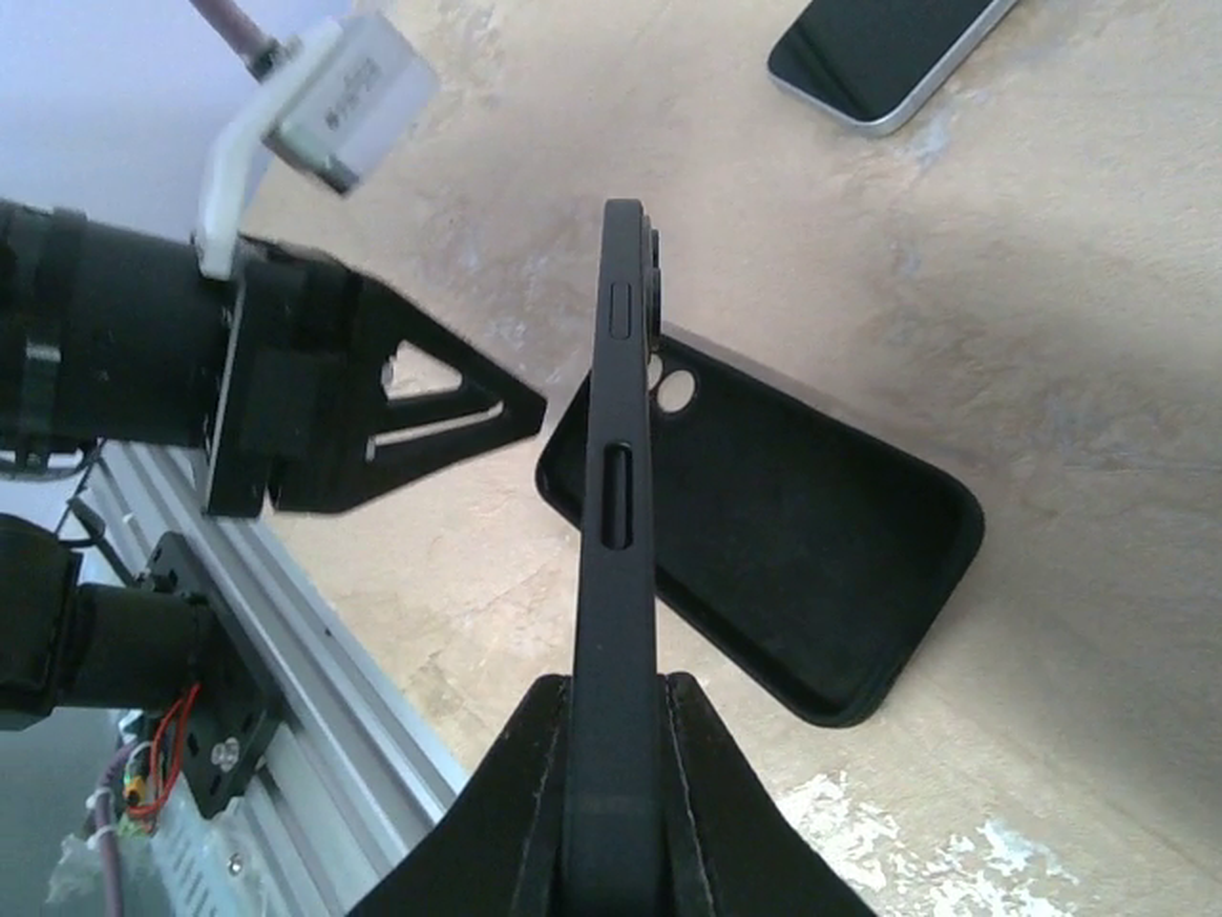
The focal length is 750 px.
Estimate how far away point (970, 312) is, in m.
0.215
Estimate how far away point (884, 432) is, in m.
0.219
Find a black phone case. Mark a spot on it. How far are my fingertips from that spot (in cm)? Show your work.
Where the fingertips would meet: pixel (616, 714), depth ≈ 9.6 cm
Black phone case: pixel (812, 545), depth ≈ 22.1 cm
Forward = object depth - fingertip depth = 22.1 - 9.6 = 12.5 cm
Right of the fingertips ≈ 5.9 cm
Down from the fingertips ≈ -0.6 cm
Total distance = √(forward² + right² + down²) = √(12.5² + 5.9² + (-0.6)²) = 13.8 cm
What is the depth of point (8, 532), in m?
0.340
